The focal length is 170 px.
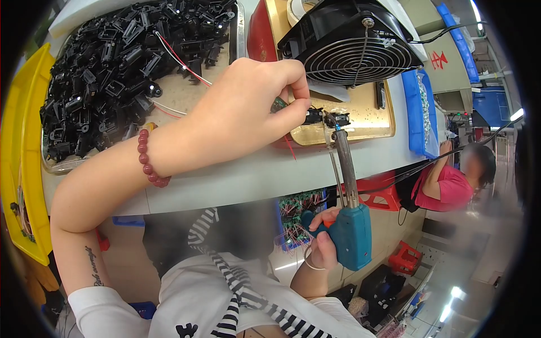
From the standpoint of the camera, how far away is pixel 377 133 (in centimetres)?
23.2

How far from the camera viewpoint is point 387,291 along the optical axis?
1612 millimetres

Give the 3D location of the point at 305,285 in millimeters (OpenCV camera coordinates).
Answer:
(84, 241, 286)

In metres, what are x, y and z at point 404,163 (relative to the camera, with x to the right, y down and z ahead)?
(0.397, -0.010, 0.374)

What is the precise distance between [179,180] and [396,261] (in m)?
3.153

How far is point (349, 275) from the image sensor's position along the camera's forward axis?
154.1 centimetres

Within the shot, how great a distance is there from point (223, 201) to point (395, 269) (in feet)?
10.540

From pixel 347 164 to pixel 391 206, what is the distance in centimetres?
115.7

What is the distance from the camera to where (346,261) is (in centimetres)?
16.9

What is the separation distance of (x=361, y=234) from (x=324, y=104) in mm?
155

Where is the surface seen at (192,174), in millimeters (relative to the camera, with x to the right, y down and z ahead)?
(-90, 10, 202)

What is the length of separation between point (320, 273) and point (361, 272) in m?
2.102

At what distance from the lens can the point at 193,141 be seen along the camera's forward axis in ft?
0.372

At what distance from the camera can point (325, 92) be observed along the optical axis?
182 millimetres

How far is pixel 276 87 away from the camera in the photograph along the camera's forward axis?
0.109 meters

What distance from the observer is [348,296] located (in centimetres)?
145.4

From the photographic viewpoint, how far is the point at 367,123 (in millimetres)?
222
